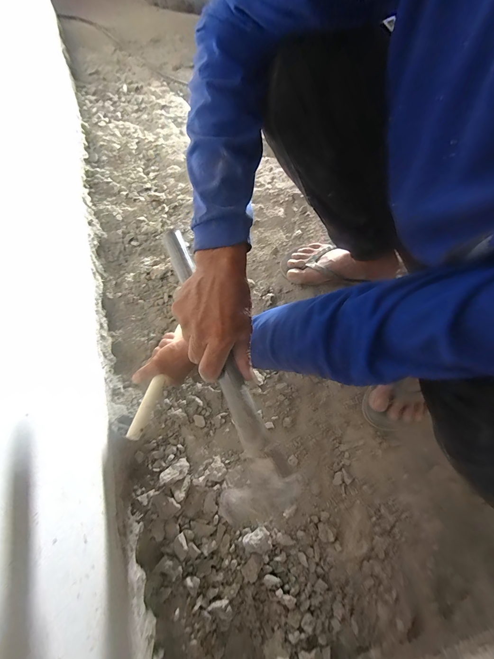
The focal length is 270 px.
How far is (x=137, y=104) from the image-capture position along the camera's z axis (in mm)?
863

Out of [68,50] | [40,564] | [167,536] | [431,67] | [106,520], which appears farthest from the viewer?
[68,50]

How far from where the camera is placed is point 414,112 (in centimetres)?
21.7

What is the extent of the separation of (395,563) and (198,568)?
305 millimetres

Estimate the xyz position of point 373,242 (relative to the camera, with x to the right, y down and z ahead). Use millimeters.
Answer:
(216, -149, 462)

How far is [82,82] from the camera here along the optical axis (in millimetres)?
866

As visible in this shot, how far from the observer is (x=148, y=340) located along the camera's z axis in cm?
54.2

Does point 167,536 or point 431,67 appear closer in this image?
point 431,67

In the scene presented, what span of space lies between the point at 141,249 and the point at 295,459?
55.4 centimetres

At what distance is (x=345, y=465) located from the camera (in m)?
0.480

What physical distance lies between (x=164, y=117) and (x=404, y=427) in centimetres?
104.7

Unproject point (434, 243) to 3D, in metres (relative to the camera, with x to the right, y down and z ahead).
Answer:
(0.167, -0.076, 0.240)

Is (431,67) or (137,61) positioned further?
(137,61)

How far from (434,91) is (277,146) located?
17.2 cm

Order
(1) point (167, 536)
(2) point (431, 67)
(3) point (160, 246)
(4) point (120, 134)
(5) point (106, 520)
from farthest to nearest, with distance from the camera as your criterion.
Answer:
1. (4) point (120, 134)
2. (3) point (160, 246)
3. (1) point (167, 536)
4. (5) point (106, 520)
5. (2) point (431, 67)

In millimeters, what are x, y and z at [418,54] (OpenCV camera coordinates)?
(126, -202, 198)

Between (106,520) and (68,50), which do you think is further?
(68,50)

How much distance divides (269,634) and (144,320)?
0.552 meters

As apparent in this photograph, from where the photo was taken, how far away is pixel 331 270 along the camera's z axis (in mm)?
583

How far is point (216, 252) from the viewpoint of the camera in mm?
286

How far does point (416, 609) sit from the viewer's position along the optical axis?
1.322ft

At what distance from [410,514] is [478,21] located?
0.590 meters

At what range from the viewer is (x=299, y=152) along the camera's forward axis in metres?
0.326
